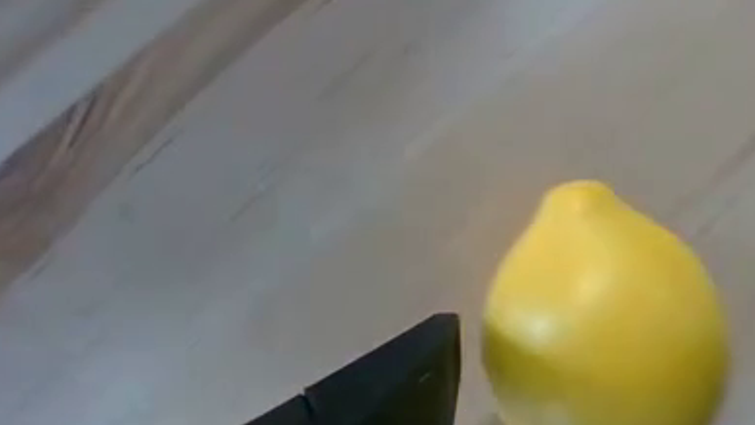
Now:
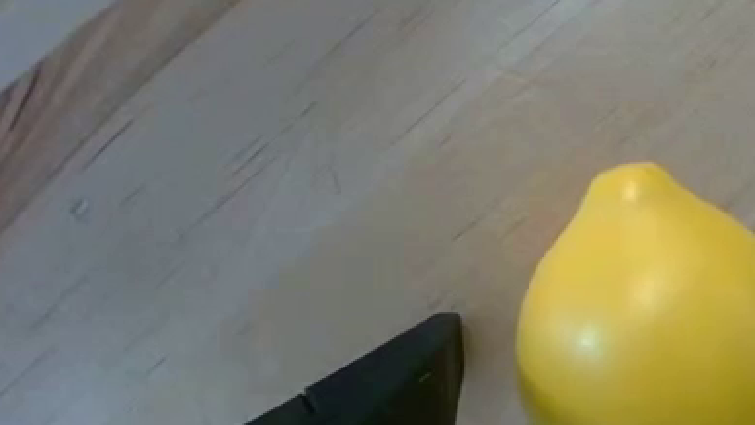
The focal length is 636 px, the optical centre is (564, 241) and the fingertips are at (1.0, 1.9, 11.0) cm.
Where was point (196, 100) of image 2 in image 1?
[226, 119]
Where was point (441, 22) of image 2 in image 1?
[439, 50]
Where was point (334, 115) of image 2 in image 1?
[344, 130]
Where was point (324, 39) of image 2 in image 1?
[337, 66]
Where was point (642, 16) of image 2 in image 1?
[610, 46]
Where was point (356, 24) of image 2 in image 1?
[364, 53]
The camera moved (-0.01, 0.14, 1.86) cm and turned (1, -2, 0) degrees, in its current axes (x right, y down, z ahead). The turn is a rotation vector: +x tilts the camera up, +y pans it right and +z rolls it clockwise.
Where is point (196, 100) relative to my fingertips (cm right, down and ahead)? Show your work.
Match in image 1: (226, 119)
Lens distortion: small
Corrected for the turn = (226, 119) rotated by (-1, 2, 0) degrees = (255, 133)
Disparity in x = 255 - 196 = 59 px
Pixels from centre = 255 - 564 = -309 px
Depth = (focal length * move right - pixels from centre * move ahead) / disparity = (636 * (-0.01) - (-309) * 1.86) / 59 = (-6.36 - (-574.74)) / 59 = 568.38 / 59 = 9.6 cm
Right of the camera = (x - centre x) * depth / focal length = (196 - 564) * 9.6 / 636 = -5.6 cm
Down from the camera = (y - centre y) * depth / focal length = (100 - 241) * 9.6 / 636 = -2.1 cm
Offset = (right, down, depth) - fingertips = (-5.6, -2.1, 9.6) - (1.0, 1.9, 11.0) = (-6.6, -4.0, -1.4) cm
Between the fingers? no
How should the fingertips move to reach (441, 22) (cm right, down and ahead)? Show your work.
Match in image 1: (439, 50)
Lens distortion: small
Corrected for the turn = (439, 50) rotated by (-1, 2, 0) degrees = (462, 63)
Disparity in y = 63 - 22 = 41 px
Pixels from centre = 63 - 241 = -178 px
Depth = (focal length * move down - pixels from centre * move ahead) / disparity = (636 * 0.14 - (-178) * 1.86) / 41 = (89.04 - (-331.08)) / 41 = 420.12 / 41 = 10.2 cm
Right of the camera = (x - centre x) * depth / focal length = (441 - 564) * 10.2 / 636 = -2.0 cm
Down from the camera = (y - centre y) * depth / focal length = (22 - 241) * 10.2 / 636 = -3.5 cm
Offset = (right, down, depth) - fingertips = (-2.0, -3.5, 10.2) - (1.0, 1.9, 11.0) = (-3.0, -5.4, -0.8) cm
Between the fingers? no
